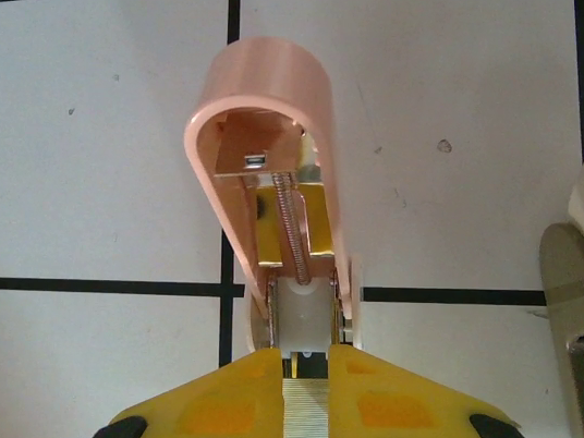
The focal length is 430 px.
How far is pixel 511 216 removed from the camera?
0.115 metres

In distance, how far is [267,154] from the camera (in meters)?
0.065

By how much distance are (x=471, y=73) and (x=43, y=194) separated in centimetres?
13.8

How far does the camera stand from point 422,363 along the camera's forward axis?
116 mm

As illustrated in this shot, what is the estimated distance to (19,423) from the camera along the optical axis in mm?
136

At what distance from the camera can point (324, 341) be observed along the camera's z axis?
0.101 meters

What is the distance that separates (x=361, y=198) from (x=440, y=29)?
0.054m

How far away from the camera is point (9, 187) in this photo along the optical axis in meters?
0.144

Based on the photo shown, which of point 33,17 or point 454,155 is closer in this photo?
point 454,155

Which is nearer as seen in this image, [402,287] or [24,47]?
[402,287]

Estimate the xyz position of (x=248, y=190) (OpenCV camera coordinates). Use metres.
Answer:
(-0.008, -0.005, 0.080)

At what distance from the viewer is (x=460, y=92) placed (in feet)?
0.394

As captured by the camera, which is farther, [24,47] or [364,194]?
[24,47]

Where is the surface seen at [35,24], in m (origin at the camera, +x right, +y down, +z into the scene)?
(-0.089, -0.067, 0.147)

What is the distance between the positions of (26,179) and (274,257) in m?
0.102

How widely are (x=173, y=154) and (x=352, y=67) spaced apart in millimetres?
61

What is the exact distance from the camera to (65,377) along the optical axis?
0.135 metres

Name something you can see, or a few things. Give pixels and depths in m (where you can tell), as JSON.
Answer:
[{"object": "thin ribbed strip", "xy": [305, 423]}, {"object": "open stapler", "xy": [263, 90], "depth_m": 0.056}]
